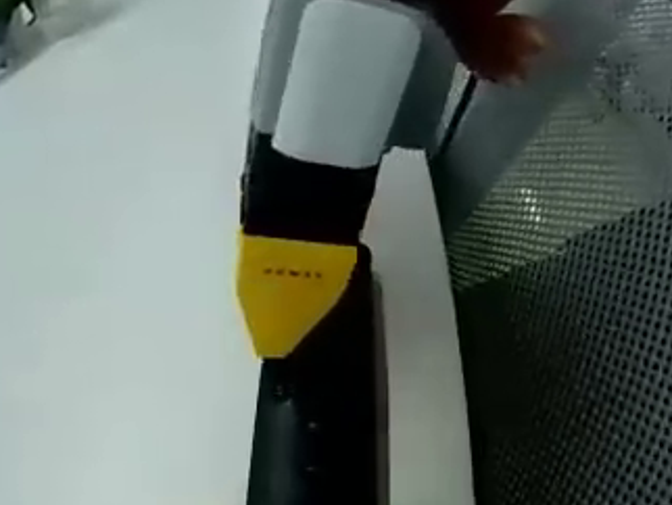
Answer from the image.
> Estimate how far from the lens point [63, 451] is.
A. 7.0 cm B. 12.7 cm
B
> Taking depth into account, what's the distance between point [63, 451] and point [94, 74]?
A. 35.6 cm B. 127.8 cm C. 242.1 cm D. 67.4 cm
A
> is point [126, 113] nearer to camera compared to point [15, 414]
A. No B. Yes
A
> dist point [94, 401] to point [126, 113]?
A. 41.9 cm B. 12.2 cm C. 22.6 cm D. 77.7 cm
C
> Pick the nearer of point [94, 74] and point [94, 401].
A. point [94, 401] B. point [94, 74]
A
